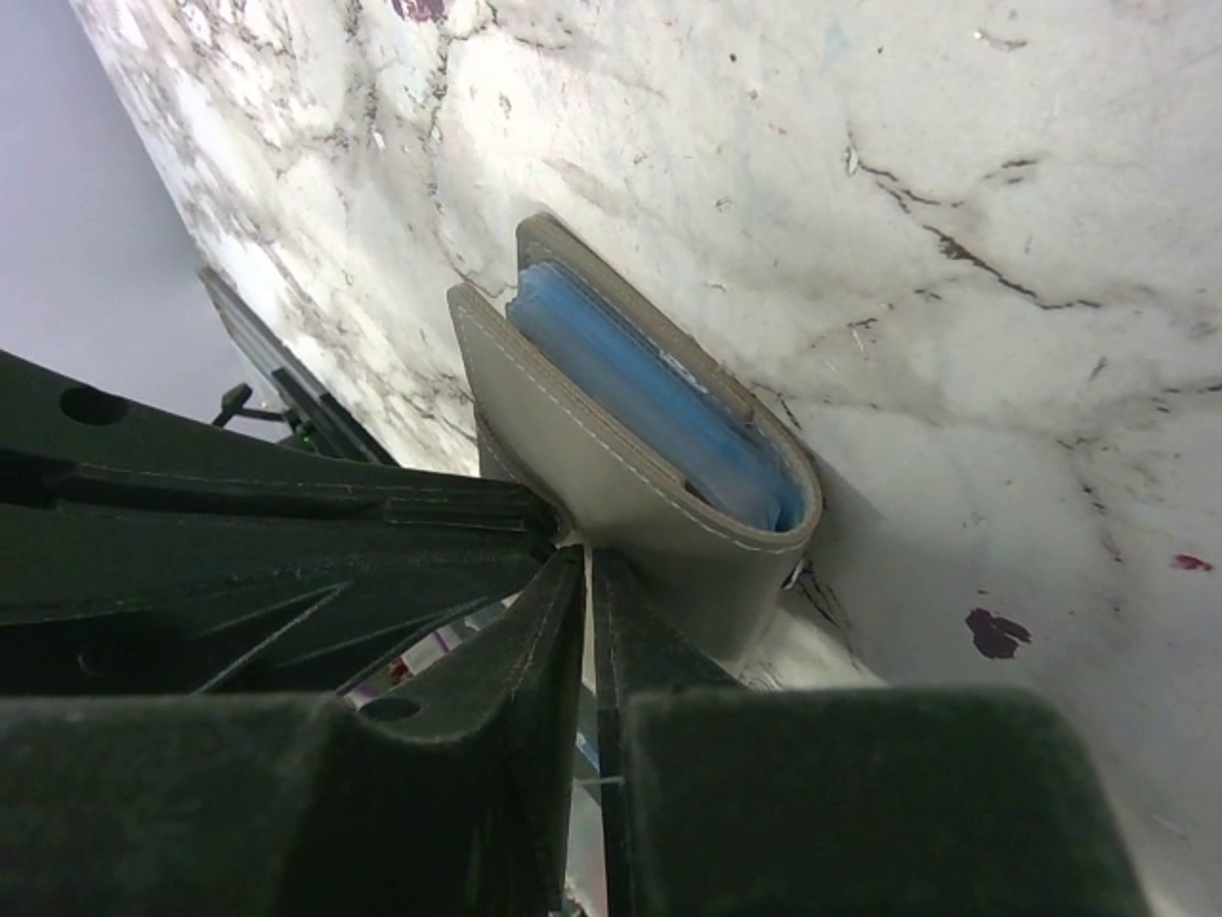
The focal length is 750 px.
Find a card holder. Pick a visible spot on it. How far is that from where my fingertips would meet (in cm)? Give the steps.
Where the fingertips would meet: at (587, 562), depth ≈ 14.9 cm
Card holder: at (711, 572), depth ≈ 11.6 cm
Ahead = object depth - fingertip depth = 11.6 - 14.9 = -3.3 cm
Right of the fingertips ≈ 2.0 cm
Down from the fingertips ≈ -0.3 cm
Distance = √(ahead² + right² + down²) = √((-3.3)² + 2.0² + (-0.3)²) = 3.9 cm
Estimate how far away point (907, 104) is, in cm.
7.2
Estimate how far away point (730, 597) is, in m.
0.120
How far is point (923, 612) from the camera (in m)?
0.109
